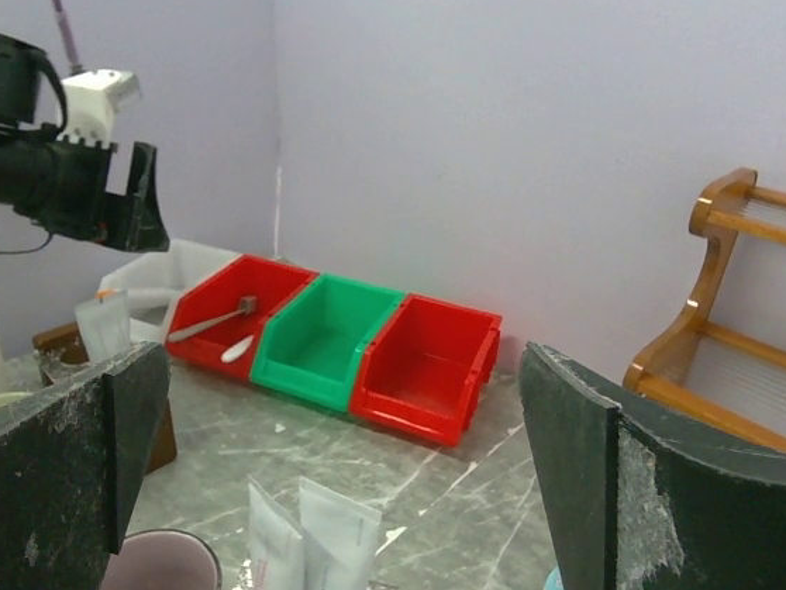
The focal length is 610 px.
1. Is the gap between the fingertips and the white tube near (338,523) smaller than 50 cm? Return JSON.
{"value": true}
